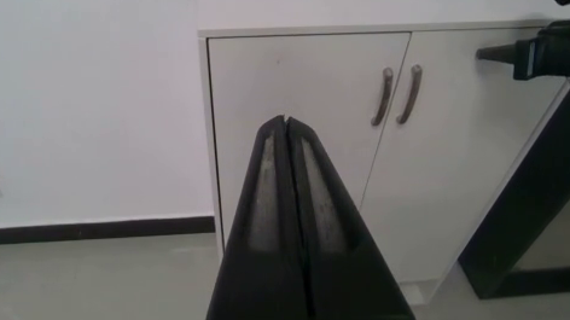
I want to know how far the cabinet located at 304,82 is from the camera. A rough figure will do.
~49 centimeters.
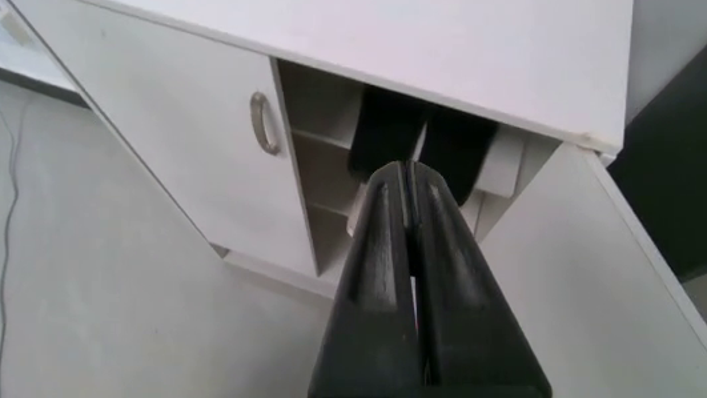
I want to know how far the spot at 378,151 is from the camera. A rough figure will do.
~59 centimeters.
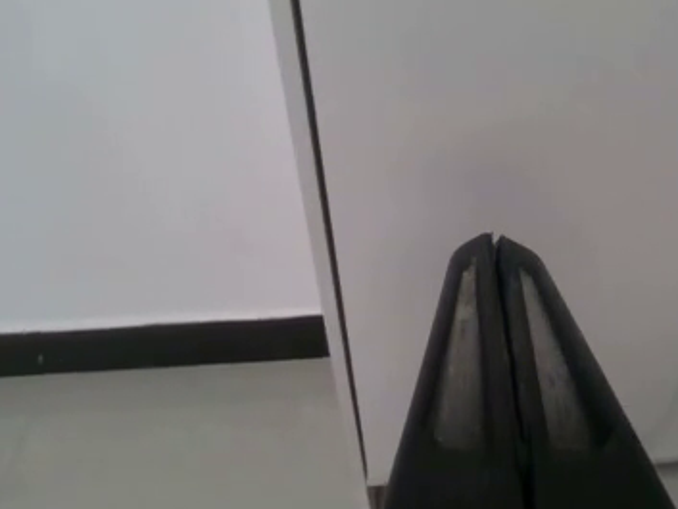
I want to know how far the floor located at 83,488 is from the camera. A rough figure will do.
~71 centimeters.
